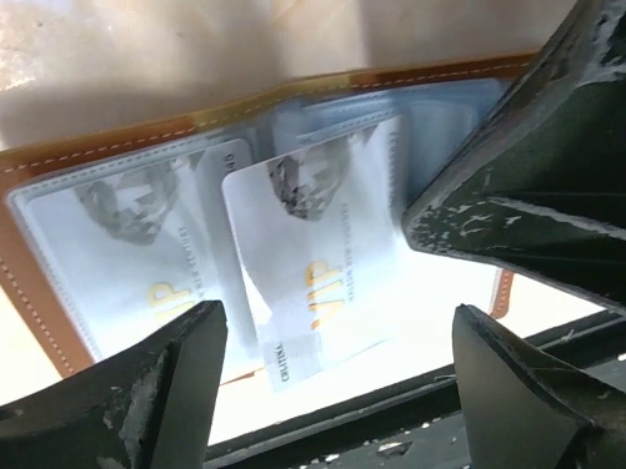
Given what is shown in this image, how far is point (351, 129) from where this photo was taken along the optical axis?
0.146 m

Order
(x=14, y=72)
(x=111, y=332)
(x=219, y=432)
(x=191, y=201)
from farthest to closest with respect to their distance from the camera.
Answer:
(x=219, y=432) → (x=111, y=332) → (x=191, y=201) → (x=14, y=72)

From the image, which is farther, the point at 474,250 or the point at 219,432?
the point at 219,432

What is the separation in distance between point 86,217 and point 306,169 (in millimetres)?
62

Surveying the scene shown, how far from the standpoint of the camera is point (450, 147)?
0.511ft

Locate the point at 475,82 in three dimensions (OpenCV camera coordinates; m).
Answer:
(0.045, -0.042, 0.147)

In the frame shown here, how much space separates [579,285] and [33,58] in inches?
5.52

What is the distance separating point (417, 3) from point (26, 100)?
10.0cm

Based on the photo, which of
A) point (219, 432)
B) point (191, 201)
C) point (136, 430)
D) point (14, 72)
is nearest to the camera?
point (136, 430)

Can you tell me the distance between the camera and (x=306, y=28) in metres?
0.135

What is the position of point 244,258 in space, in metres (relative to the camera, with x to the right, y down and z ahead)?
(-0.020, 0.007, 0.162)

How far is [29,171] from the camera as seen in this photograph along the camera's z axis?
0.146 meters

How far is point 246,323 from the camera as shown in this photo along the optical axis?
189 millimetres

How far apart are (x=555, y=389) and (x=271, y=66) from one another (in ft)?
0.329

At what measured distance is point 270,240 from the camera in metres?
0.159

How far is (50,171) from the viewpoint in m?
0.146

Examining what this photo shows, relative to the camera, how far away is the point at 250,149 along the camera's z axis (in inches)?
5.77

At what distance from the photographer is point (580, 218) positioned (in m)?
0.113

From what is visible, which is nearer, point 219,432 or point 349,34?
point 349,34

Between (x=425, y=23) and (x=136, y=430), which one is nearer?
(x=136, y=430)

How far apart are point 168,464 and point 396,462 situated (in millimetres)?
202

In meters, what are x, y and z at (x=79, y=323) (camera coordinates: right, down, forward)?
(-0.074, 0.028, 0.173)
